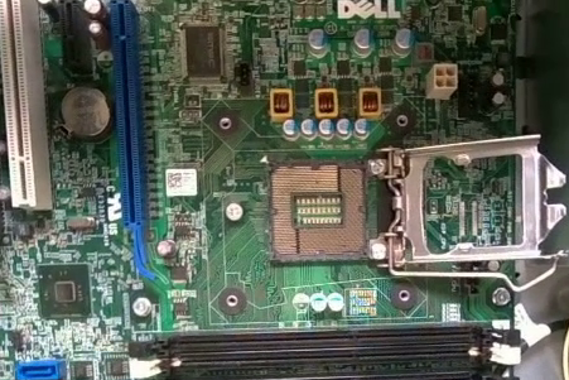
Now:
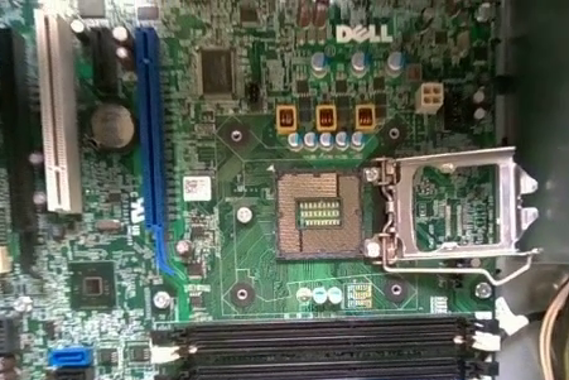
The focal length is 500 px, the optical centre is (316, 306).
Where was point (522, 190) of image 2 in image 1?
[549, 184]
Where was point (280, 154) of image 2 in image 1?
[275, 144]
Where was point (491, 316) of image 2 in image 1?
[509, 325]
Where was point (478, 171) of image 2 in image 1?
[496, 162]
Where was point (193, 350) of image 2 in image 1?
[177, 363]
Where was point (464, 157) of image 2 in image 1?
[482, 146]
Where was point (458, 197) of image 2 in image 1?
[473, 192]
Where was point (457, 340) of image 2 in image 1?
[472, 352]
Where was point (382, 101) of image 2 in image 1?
[389, 84]
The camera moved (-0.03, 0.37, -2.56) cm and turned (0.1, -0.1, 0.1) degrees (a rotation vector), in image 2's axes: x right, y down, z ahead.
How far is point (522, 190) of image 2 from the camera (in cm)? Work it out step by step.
In image 1: (549, 184)
Lens distortion: small
Corrected for the turn = (549, 184) rotated by (-0.1, 0.1, -0.1) degrees = (550, 184)
Parallax in x = 550 - 522 = 28 px
Pixels from centre = 550 - 316 = 234 px
Depth = (focal length · move right - pixels from centre · move ahead) / parallax = (500 · (-0.03) - 234 · (-2.56)) / 28 = (-15 - (-599.04)) / 28 = 584.04 / 28 = 20.9 cm
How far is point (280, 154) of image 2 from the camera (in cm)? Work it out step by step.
In image 1: (275, 144)
Lens distortion: small
Corrected for the turn = (275, 144) rotated by (-0.1, 0.1, -0.1) degrees = (276, 145)
Parallax in y = 145 - 154 = -9 px, too small to triangulate
Depth by eye ≈ 23.8 cm
